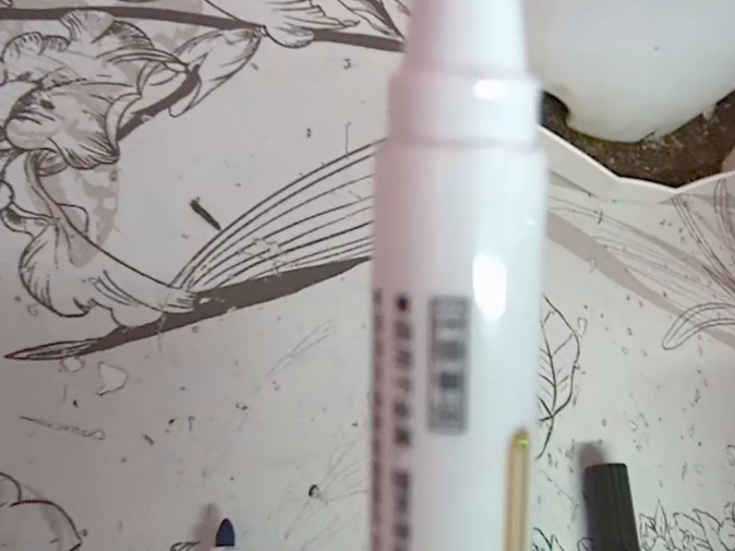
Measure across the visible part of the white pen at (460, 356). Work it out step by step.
Actual span ≈ 1.2 cm
Opposite edges: (370, 353), (537, 360)
Apparent span = √((537 - 370)² + (360 - 353)²) = 167 px
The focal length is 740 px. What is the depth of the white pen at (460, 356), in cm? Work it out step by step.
Depth = focal length · actual span / apparent span = 740 · 1.2 / 167 = 5.3 cm
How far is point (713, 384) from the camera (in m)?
0.269
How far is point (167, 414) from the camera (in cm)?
19.0
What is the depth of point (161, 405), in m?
0.191
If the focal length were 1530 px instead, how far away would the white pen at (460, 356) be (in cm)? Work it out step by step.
Depth = focal length · actual span / apparent span = 1530 · 1.2 / 167 = 11.0 cm
